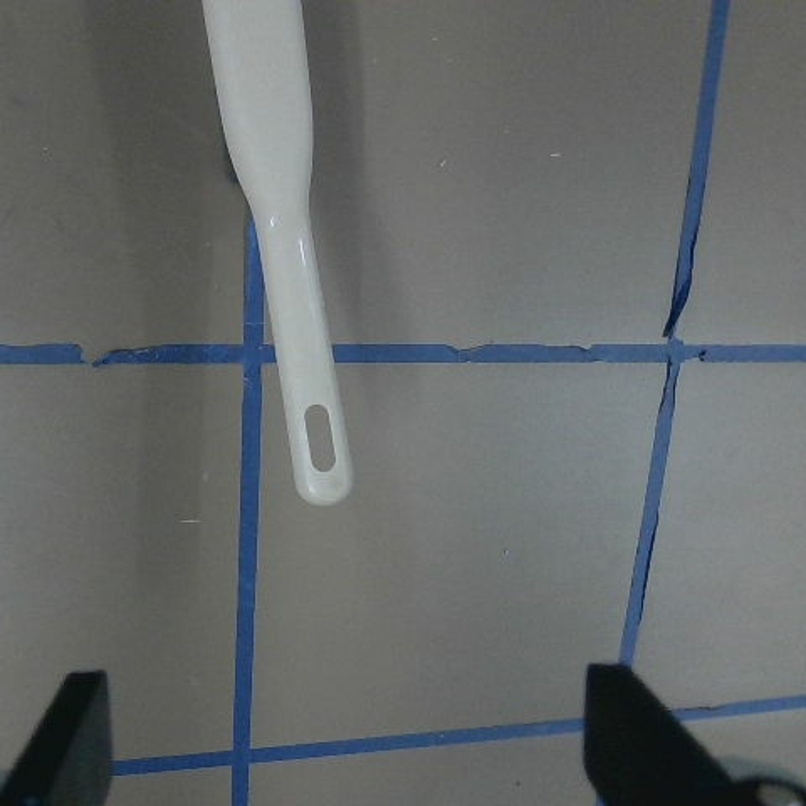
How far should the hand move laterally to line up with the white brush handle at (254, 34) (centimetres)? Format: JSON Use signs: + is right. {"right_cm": -2.5}
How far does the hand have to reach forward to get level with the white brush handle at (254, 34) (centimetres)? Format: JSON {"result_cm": 16.3}
